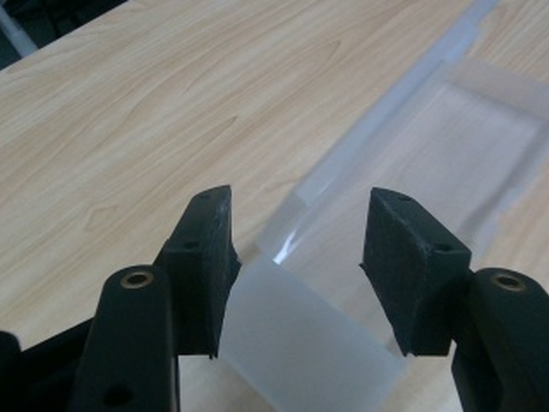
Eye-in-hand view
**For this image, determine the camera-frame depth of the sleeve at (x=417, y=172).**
Approx. 20.3 centimeters.

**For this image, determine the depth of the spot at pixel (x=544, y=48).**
Approx. 24.1 centimeters.

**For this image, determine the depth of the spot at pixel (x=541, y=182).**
Approx. 19.2 centimeters.

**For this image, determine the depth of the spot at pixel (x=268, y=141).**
Approx. 22.5 centimeters.

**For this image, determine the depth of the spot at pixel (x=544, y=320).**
Approx. 6.2 centimeters.

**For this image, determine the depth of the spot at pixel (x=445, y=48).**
Approx. 25.1 centimeters.

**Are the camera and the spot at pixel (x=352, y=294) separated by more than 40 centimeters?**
Nope.

